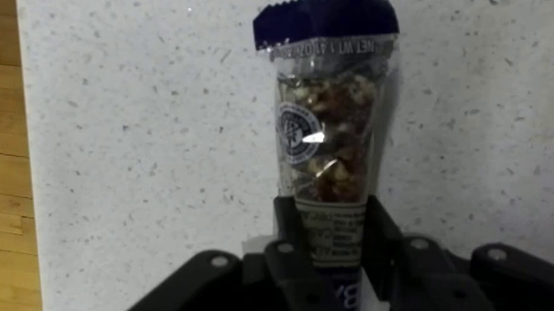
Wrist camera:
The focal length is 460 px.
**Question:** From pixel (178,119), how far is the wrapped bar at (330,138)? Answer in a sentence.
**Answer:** In the real scene, pixel (178,119) and the wrapped bar at (330,138) are separated by 7.8 cm, point to point.

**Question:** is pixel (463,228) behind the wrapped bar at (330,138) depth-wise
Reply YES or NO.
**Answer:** YES

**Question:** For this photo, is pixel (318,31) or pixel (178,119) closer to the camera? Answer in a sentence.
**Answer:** Depth-wise, of pixel (318,31) and pixel (178,119), the nearer is pixel (318,31).

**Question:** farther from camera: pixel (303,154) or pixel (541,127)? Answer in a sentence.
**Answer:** Between pixel (303,154) and pixel (541,127), the object deeper in the scene is pixel (541,127).

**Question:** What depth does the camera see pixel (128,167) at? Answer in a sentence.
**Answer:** The distance from the camera to pixel (128,167) is 20.6 cm.

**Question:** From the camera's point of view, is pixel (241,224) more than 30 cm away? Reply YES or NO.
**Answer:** NO

